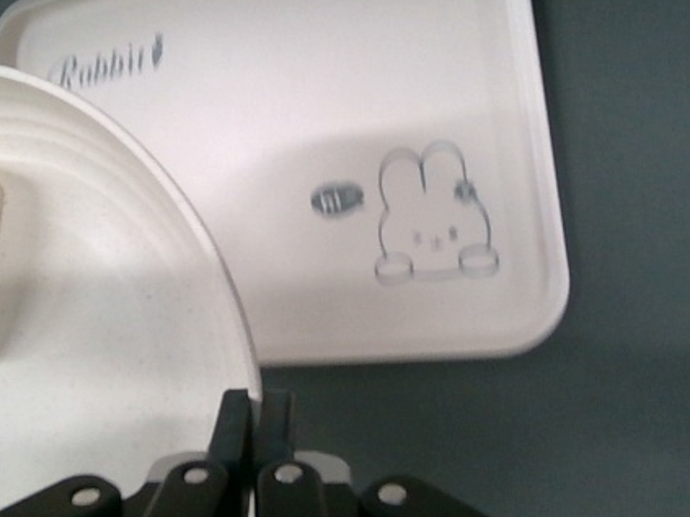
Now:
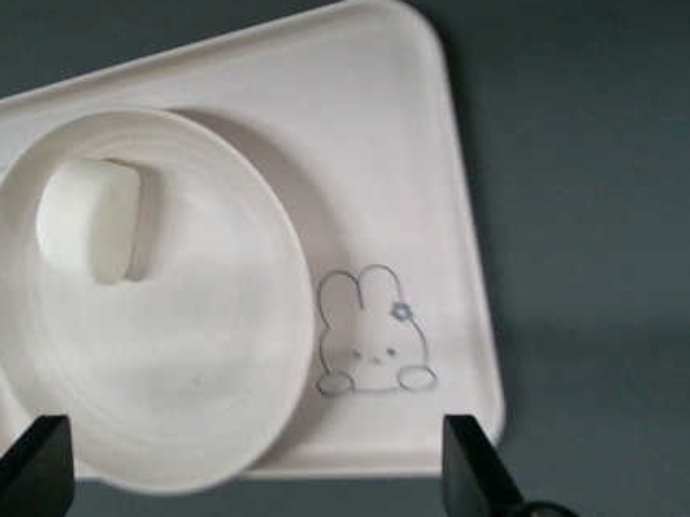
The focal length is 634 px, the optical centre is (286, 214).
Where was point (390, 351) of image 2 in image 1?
[452, 233]
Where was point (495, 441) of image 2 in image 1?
[557, 323]
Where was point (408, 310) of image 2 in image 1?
[472, 189]
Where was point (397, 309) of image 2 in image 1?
[460, 188]
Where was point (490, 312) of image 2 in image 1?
[557, 191]
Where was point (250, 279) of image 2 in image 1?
[311, 163]
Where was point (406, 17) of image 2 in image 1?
out of view
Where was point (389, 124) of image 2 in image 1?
[460, 0]
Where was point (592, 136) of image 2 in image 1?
[672, 6]
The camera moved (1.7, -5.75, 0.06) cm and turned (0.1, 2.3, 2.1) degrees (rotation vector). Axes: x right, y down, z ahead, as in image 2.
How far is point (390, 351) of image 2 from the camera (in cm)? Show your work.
Match in image 1: (452, 233)
Lens distortion: small
With the camera's turn undone = (452, 233) rotated by (-0.1, -2.3, -2.1) degrees = (426, 228)
Shift in y = 228 − 351 = -123 px
Pixels from centre = 228 − 214 = 14 px
Depth = (focal length × move down − pixels from centre × move ahead) ÷ shift = (634 × (-5.75) − 14 × 0.06) ÷ (-123) = (-3645.5 − 0.84) ÷ (-123) = -3646.34 ÷ (-123) = 29.6 cm
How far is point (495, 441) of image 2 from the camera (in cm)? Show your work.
Match in image 1: (557, 323)
Lens distortion: small
With the camera's turn undone = (557, 323) rotated by (-0.1, -2.3, -2.1) degrees = (531, 313)
Shift in y = 313 − 441 = -128 px
Pixels from centre = 313 − 214 = 99 px
Depth = (focal length × move down − pixels from centre × move ahead) ÷ shift = (634 × (-5.75) − 99 × 0.06) ÷ (-128) = (-3645.5 − 5.94) ÷ (-128) = -3651.44 ÷ (-128) = 28.5 cm
